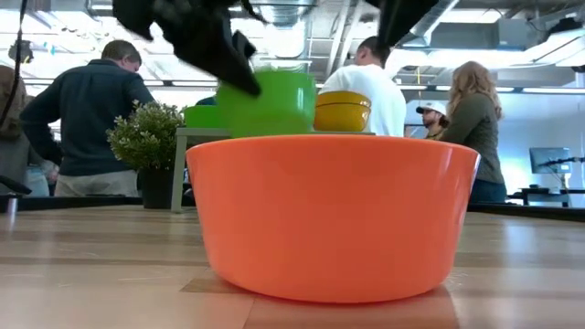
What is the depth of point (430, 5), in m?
0.30
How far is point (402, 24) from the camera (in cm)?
31.3
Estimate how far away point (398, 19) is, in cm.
31.0
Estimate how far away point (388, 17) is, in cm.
34.1
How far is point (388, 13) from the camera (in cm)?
34.1
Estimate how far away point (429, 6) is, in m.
0.31
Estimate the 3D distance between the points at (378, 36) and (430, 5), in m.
0.06
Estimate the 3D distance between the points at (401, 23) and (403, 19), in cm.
0.4
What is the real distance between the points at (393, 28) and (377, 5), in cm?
11.9
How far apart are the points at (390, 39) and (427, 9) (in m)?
0.04
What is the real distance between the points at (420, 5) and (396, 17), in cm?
2.6
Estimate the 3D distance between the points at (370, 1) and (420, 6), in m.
0.12
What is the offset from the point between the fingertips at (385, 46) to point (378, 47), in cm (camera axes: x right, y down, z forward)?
-0.5, -0.3, 0.9
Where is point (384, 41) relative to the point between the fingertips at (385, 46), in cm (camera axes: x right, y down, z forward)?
0.2, -0.9, 0.9
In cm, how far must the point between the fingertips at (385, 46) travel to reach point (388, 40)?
1.5
